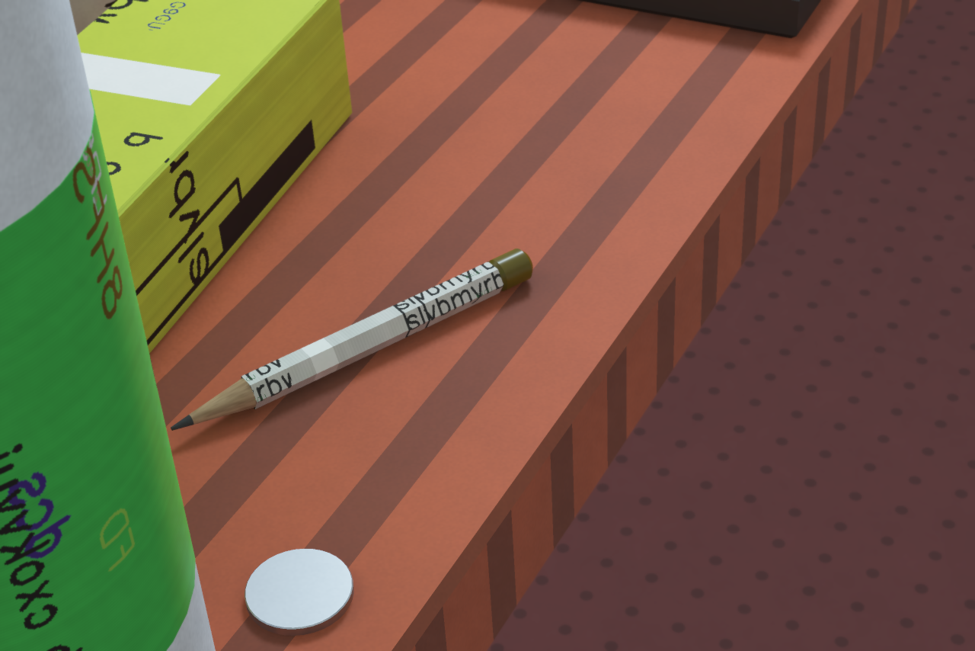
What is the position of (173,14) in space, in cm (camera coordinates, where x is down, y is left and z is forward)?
(-7.2, 7.3, 38.7)

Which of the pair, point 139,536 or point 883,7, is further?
point 883,7

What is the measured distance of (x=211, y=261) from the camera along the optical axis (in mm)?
361

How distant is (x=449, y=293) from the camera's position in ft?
1.13

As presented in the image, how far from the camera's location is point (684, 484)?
157.9 centimetres

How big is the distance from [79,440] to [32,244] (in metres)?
0.03

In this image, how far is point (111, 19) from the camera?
38.6 cm

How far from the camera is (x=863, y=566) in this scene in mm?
1485

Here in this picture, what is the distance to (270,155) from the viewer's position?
0.38m

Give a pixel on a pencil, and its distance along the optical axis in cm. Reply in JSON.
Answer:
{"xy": [366, 337], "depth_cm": 33.6}

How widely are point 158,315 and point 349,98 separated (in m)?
0.09

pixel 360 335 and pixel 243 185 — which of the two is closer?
pixel 360 335

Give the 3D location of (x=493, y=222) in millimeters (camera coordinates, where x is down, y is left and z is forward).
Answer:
(-23, -1, 376)

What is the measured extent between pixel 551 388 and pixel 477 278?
0.03m

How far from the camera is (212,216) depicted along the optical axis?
1.174 feet

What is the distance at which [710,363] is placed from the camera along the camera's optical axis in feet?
5.63

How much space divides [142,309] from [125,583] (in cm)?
13.1

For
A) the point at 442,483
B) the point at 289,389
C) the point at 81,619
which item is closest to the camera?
the point at 81,619
